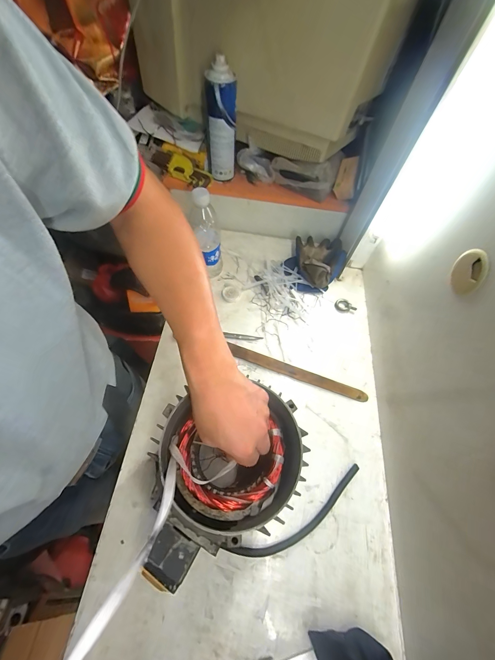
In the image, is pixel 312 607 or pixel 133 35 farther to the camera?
pixel 133 35

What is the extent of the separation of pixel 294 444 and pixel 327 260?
47.6cm

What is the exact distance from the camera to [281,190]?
0.678 meters

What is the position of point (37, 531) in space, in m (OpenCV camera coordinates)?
(-0.333, 0.319, 0.426)

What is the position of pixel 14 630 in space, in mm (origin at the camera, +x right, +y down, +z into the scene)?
(-557, 717, 641)

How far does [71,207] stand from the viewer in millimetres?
236

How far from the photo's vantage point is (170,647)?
0.370m

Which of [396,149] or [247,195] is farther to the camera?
[247,195]

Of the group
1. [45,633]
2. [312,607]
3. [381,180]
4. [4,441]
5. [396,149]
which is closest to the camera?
[4,441]

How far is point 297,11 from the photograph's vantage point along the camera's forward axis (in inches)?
16.72

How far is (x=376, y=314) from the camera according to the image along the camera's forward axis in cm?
61.1

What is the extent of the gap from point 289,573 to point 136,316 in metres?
0.781

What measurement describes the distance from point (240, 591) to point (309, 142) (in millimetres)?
824

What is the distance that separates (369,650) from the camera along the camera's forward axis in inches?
14.22

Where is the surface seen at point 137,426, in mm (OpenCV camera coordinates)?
(-204, 179, 499)

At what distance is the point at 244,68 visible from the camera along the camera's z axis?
0.573 m

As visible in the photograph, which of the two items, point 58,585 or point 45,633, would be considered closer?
point 45,633

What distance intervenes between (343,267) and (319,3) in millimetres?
436

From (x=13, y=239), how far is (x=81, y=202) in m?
0.060

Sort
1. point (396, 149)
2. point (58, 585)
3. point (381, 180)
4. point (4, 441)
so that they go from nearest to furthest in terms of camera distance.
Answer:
point (4, 441) < point (396, 149) < point (381, 180) < point (58, 585)

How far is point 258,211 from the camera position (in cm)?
71.7

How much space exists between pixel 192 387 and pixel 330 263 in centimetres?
51.0

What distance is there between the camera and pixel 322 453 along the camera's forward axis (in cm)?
50.1
